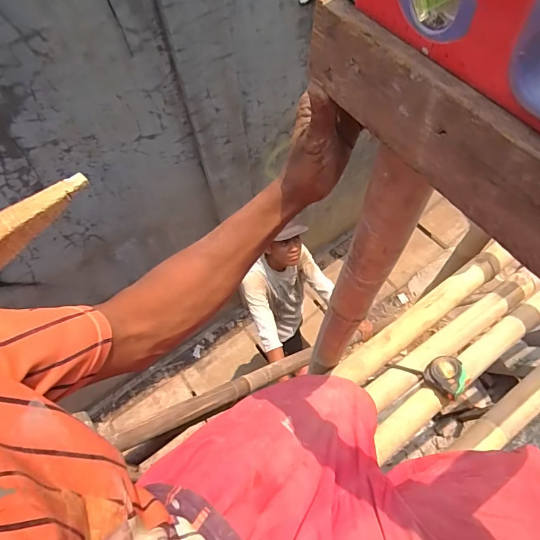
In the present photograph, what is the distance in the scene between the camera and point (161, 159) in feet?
5.671

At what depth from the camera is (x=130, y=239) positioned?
6.236 feet

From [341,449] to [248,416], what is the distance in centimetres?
13.8

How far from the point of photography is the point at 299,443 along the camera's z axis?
0.557 meters

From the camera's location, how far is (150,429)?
94.8 centimetres

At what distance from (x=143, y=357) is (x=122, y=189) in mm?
1458

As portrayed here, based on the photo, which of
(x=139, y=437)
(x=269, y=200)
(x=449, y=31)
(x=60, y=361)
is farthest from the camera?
(x=139, y=437)

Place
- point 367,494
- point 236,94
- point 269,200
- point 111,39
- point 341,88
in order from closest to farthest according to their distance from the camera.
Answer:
point 341,88 < point 269,200 < point 367,494 < point 111,39 < point 236,94

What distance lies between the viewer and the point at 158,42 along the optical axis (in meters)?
1.365

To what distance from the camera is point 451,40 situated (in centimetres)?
20.5

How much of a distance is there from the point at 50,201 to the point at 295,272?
5.655 feet

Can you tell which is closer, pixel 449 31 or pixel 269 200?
pixel 449 31

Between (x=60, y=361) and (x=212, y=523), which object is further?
(x=212, y=523)

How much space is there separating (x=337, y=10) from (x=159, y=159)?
62.83 inches

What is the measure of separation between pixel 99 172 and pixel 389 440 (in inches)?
55.80

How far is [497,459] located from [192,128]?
1.618 m

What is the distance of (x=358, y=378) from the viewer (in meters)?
0.794

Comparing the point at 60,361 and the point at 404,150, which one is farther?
the point at 60,361

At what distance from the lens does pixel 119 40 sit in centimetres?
127.8

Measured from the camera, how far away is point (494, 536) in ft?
1.239

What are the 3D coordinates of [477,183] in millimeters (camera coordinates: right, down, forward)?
(114, -47, 219)

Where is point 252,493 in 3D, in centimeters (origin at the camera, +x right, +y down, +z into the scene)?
(-2.1, 26.9, 48.0)

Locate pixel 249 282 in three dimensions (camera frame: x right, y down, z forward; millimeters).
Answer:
(-97, 57, 1846)
